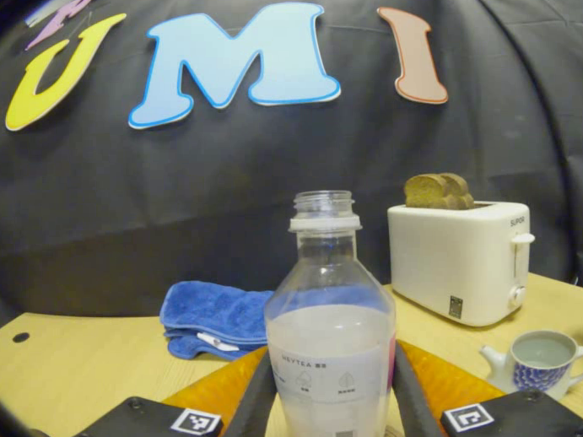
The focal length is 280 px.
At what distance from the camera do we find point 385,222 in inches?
17.50

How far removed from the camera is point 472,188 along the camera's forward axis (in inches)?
17.20

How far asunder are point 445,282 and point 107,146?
649mm

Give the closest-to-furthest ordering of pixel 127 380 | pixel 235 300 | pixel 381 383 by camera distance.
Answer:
pixel 381 383 < pixel 127 380 < pixel 235 300

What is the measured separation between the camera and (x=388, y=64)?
0.41 metres

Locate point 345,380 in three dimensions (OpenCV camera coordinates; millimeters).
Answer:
(21, 81, 97)

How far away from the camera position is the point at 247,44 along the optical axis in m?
0.42

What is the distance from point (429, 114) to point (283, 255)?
15.72 inches

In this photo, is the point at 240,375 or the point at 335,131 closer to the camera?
the point at 240,375

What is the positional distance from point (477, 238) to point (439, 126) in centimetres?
28.7

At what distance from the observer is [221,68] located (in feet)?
1.39

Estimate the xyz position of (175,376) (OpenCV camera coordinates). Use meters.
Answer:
(-0.162, 0.230, 0.274)

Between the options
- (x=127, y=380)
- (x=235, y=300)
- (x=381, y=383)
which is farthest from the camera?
(x=235, y=300)

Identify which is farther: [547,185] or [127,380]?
[547,185]

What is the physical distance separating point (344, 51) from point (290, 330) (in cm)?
53.3

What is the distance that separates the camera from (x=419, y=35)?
0.42 metres

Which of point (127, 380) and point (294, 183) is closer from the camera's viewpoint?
point (127, 380)

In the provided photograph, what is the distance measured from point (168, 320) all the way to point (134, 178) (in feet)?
0.94

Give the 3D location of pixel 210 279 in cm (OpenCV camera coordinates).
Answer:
(-14.5, 12.0, 45.0)

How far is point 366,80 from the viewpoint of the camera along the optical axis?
420 mm

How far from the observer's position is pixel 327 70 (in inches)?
17.04

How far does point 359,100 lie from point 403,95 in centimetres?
8.8

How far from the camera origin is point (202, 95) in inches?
16.85
